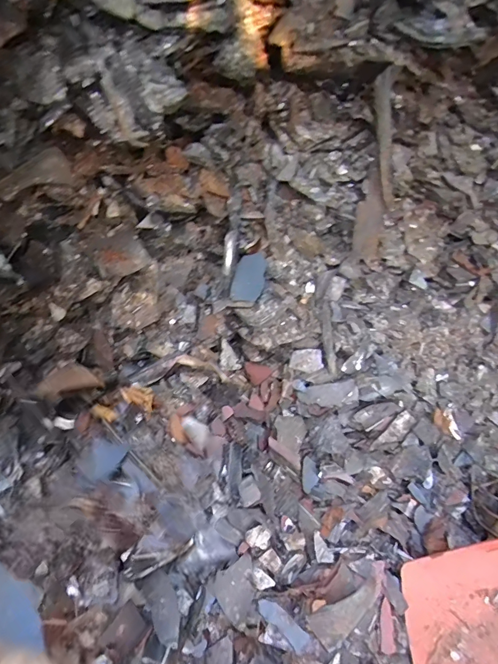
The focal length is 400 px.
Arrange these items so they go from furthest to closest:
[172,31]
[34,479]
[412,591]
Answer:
[412,591], [34,479], [172,31]

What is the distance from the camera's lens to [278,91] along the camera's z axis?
2.312 feet

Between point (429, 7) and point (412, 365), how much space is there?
0.648 meters

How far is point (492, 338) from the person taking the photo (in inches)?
35.66

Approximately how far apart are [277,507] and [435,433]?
38.4 centimetres

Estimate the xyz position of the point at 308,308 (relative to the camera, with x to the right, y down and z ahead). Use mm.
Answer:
(126, -51, 854)

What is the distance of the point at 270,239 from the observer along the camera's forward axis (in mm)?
798

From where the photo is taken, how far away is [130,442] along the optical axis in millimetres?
746

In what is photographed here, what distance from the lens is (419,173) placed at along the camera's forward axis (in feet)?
2.629

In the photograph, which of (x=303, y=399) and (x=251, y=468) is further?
(x=303, y=399)

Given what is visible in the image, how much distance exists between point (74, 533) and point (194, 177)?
0.637 metres

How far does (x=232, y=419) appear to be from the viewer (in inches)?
32.81

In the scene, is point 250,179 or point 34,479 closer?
point 34,479

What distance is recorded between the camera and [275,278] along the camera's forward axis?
2.680ft

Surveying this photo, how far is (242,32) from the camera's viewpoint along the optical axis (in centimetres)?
62.4

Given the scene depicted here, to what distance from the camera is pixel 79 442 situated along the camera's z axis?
781 millimetres

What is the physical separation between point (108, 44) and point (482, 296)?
84.5 centimetres

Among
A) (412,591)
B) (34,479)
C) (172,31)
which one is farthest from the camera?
(412,591)

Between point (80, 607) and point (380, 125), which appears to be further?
point (380, 125)

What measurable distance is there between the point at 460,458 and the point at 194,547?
1.939ft

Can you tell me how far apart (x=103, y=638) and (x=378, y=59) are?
3.303 ft

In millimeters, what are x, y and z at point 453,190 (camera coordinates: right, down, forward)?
(432, -298, 847)

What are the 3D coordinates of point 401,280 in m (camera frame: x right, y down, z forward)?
(0.334, -0.112, 0.882)
